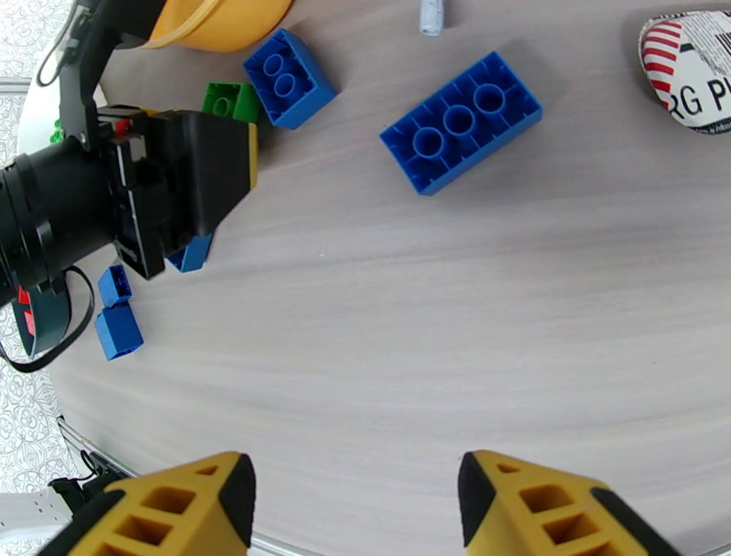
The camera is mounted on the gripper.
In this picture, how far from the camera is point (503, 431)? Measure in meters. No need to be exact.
0.17
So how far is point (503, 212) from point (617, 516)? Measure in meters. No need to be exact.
0.13
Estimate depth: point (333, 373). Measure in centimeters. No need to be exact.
21
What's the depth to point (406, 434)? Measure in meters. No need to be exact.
0.20
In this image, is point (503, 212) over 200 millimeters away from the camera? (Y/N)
N.
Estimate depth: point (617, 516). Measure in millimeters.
49
